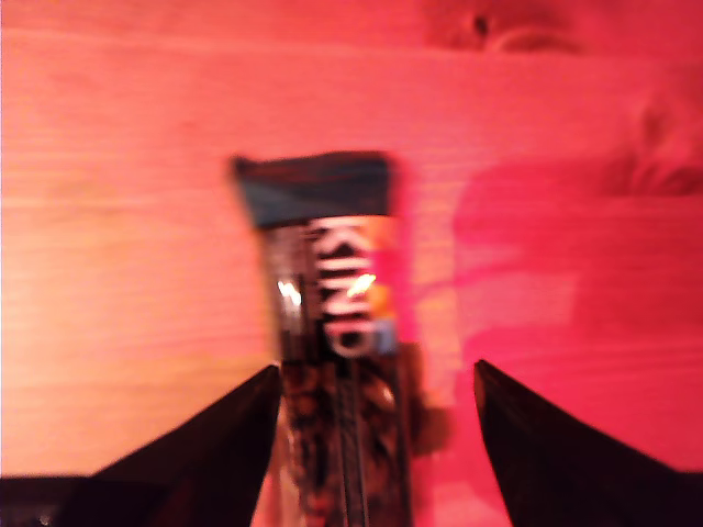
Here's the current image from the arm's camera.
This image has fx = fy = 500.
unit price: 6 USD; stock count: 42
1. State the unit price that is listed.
The unit price is 6 USD.
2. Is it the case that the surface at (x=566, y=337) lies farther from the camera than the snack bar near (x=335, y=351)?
Yep
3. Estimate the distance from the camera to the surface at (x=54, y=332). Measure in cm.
14.3
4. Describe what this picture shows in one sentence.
A wrapped KIND snack bar lies on a wooden surface between two dark gripper fingers, under reddish light.
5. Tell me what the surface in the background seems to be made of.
It seems to be made of wood, with visible grain and knots.
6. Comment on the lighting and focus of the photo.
The image is blurry and has a strong red and pink tint, with a warmer orange area on the left.
